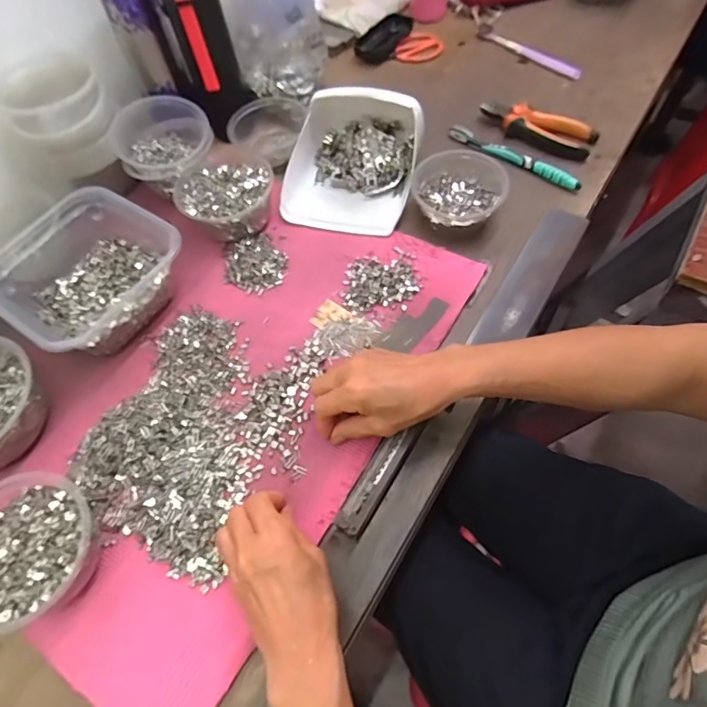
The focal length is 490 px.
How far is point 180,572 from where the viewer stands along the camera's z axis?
411mm

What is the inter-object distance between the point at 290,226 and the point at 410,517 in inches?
14.01

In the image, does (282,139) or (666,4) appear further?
(666,4)

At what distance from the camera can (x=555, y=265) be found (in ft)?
1.735

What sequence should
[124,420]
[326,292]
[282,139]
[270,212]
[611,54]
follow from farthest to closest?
[611,54]
[282,139]
[270,212]
[326,292]
[124,420]

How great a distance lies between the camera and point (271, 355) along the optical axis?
1.661 feet

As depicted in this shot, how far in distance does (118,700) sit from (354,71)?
2.674 ft

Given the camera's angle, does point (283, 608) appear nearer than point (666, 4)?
Yes

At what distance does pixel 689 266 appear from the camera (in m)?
0.576

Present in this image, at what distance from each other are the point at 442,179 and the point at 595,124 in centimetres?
27.8

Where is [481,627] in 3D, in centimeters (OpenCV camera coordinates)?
(12.5, 26.9, 49.8)

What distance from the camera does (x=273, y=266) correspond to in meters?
0.557

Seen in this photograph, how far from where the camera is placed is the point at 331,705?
0.312 meters

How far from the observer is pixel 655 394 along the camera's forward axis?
0.399 meters

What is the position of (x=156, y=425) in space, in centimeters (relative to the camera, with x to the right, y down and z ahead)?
(-18.9, 6.8, 46.4)

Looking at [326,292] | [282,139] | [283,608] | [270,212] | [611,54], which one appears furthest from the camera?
[611,54]

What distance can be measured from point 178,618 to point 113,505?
0.383 ft

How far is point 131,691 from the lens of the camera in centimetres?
37.5

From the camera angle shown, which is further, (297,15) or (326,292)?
(297,15)

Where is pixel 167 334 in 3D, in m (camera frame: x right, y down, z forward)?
(-0.202, -0.022, 0.525)

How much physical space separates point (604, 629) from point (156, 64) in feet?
2.624

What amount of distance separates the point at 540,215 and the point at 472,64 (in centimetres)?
35.7

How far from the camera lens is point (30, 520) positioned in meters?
0.394
